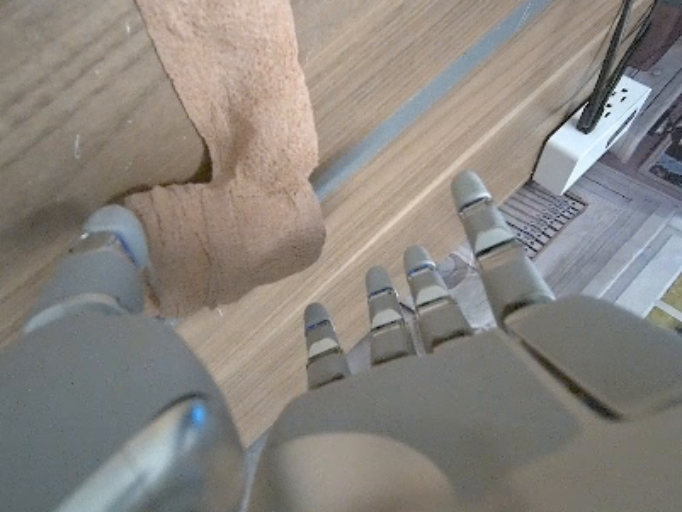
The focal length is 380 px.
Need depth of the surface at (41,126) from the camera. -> 0.125 m.
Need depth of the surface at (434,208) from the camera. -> 0.373 m.
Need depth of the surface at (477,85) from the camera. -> 0.291 m.
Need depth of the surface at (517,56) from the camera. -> 0.309 m.
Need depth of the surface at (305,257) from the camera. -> 0.173 m.
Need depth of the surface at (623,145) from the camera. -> 0.529 m.
